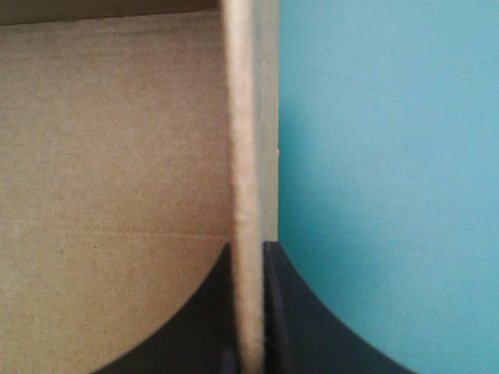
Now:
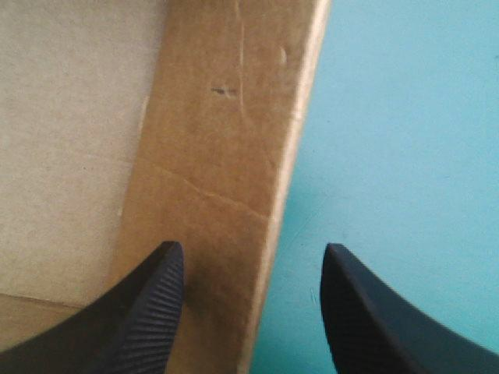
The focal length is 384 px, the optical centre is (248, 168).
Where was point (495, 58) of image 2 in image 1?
out of view
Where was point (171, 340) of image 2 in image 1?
on the gripper
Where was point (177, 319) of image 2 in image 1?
on the gripper
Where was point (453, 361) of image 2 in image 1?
on the gripper
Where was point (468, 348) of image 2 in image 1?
on the gripper
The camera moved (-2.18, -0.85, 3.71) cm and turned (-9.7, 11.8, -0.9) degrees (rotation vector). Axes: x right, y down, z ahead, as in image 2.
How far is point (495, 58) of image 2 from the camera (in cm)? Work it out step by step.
Same point in image 1: out of view, so can't triangulate
Depth ≈ 20.1 cm
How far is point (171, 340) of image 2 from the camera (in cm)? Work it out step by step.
Same point in image 1: it moves with the camera, so can't triangulate
Depth ≈ 10.7 cm
